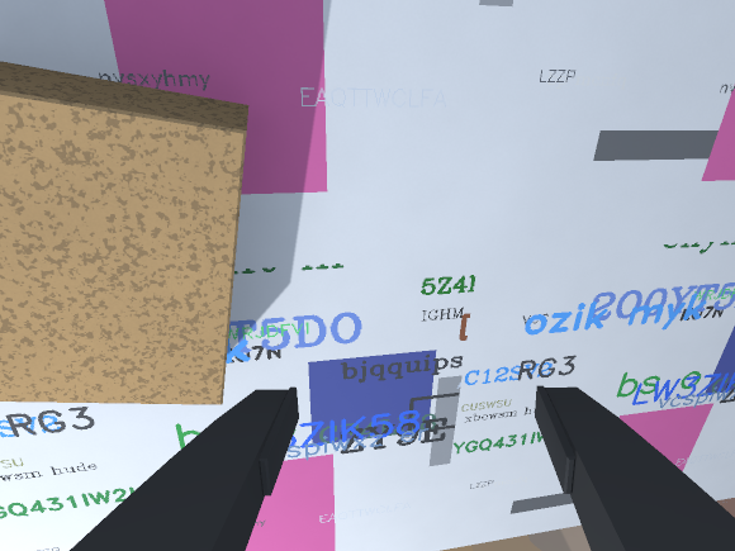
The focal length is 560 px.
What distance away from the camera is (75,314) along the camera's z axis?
17.7 centimetres

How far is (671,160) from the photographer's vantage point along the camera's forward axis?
214 mm

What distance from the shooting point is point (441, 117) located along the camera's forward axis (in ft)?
0.63

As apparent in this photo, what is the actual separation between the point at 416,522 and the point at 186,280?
0.672ft

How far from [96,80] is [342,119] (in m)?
0.07

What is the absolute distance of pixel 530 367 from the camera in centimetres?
26.0

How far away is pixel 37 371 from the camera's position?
0.18 metres

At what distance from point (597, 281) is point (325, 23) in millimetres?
155

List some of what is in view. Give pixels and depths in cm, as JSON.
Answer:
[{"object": "box", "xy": [94, 232], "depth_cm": 16.5}]

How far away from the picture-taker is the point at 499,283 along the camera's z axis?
0.23 meters

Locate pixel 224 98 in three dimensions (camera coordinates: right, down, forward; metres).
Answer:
(-0.044, -0.055, 0.179)

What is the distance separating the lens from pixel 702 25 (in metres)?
0.19

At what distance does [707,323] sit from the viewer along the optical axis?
10.39 inches

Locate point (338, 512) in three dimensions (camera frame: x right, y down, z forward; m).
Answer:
(-0.014, 0.123, 0.290)
